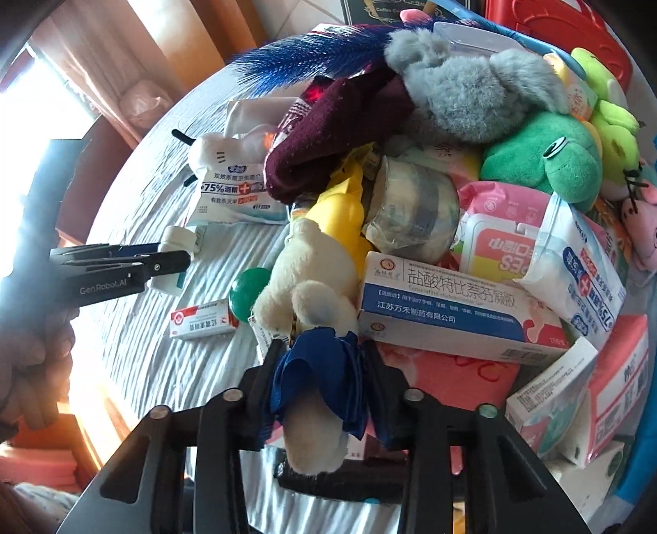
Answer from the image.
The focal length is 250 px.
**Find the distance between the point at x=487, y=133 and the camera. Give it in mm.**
The camera is 125 mm from the point at x=487, y=133.

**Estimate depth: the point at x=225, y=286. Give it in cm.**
The point at x=225, y=286 sits about 21.6 cm away.

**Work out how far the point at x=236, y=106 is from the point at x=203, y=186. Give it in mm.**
94 mm or so.

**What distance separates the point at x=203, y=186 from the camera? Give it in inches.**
Estimated at 8.5 in.

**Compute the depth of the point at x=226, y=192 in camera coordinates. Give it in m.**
0.222 m, roughly.

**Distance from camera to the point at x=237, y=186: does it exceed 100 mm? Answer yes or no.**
yes

